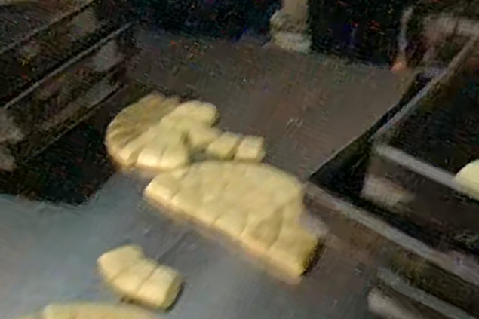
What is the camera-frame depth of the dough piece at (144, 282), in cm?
78.0
